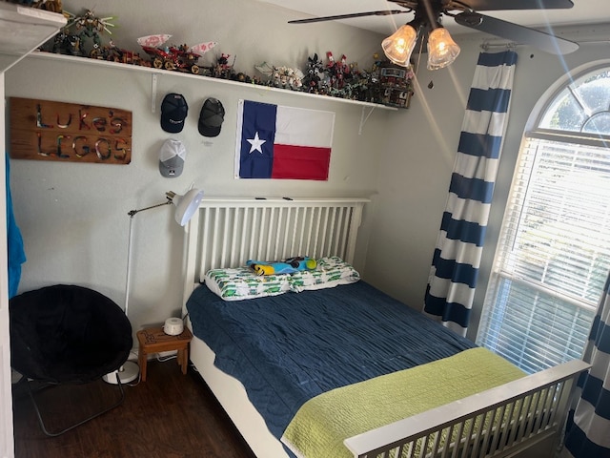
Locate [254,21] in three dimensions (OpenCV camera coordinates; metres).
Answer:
(-0.34, -1.37, 3.05)

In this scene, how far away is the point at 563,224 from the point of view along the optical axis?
2.76 m

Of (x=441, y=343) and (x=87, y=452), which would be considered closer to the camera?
(x=87, y=452)

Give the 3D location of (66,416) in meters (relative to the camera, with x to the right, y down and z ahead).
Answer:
(-1.32, 1.04, 2.56)

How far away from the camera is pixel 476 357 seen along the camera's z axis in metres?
2.60

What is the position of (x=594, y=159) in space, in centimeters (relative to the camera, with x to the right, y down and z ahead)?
(164, -39, 261)

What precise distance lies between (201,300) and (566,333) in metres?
2.25

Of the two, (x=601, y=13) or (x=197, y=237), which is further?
(x=197, y=237)

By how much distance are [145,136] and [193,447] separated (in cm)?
183

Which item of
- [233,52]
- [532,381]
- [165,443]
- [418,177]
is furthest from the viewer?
[418,177]

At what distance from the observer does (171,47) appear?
9.00ft

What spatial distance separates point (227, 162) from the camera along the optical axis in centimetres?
321

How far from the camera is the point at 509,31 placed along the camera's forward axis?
5.18 feet

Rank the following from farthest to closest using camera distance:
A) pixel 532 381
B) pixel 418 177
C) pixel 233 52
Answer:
pixel 418 177 > pixel 233 52 > pixel 532 381

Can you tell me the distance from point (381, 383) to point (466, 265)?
48.6 inches

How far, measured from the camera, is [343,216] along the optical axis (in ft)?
12.6

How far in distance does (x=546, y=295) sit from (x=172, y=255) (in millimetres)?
2431

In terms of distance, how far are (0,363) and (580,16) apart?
3211 millimetres

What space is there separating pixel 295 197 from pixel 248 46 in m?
1.12

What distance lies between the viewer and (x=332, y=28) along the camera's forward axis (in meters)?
3.39

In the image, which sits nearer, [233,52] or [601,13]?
[601,13]

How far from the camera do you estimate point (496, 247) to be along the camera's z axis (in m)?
3.08

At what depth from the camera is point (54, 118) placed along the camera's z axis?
2568mm
